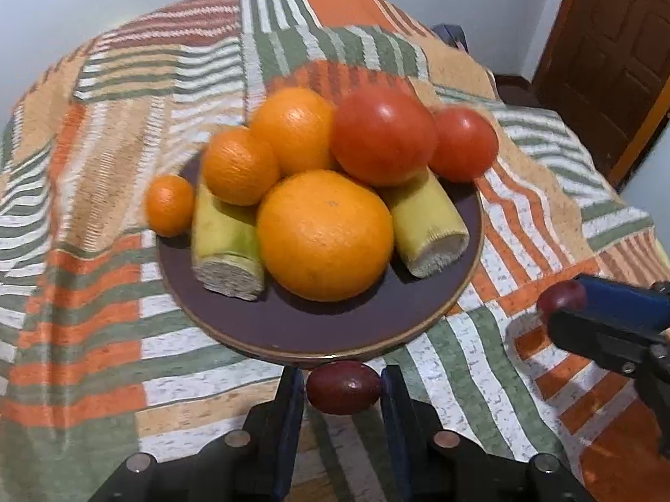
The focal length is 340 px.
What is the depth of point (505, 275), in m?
0.169
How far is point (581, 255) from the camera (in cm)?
19.2
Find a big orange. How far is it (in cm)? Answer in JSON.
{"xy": [325, 235], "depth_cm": 13.3}
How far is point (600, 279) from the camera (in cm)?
12.0
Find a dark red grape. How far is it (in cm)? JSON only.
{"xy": [343, 388], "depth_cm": 11.1}
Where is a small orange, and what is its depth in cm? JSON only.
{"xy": [170, 205], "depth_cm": 15.2}
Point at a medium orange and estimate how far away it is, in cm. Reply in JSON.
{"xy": [240, 166], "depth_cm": 13.2}
